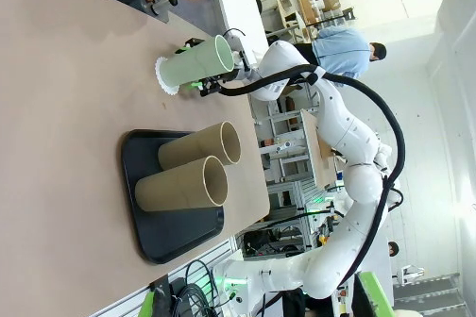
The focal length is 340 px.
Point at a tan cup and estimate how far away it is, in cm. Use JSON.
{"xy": [195, 184], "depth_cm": 54.9}
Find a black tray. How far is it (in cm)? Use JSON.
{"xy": [167, 233], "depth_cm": 68.1}
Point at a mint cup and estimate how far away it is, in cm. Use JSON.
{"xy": [210, 58], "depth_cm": 69.3}
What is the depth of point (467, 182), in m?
3.79
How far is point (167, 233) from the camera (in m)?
0.68
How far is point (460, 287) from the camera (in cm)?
450.2
